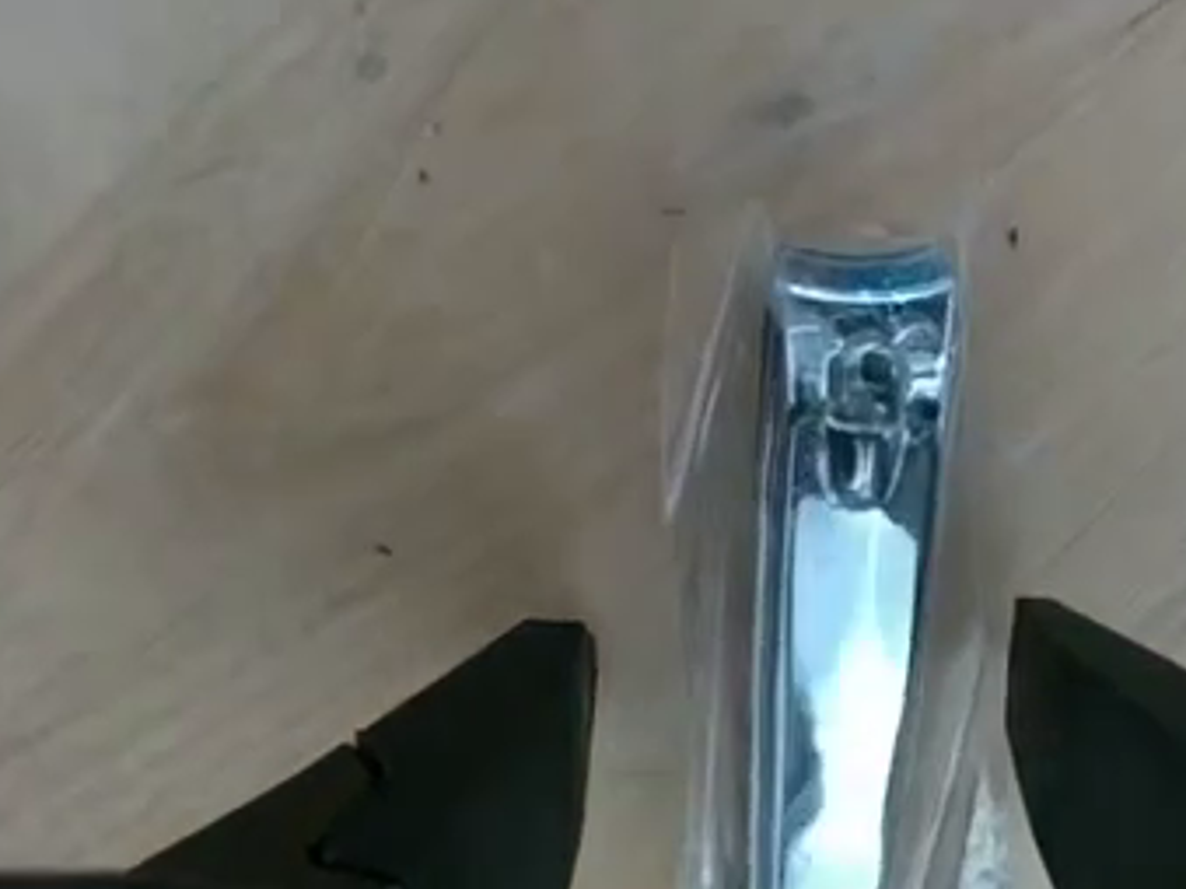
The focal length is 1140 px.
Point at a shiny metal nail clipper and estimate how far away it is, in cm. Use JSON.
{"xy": [862, 309], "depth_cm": 8.5}
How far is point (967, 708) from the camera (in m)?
0.102
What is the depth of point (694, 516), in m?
0.092
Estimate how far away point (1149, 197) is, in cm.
8.1
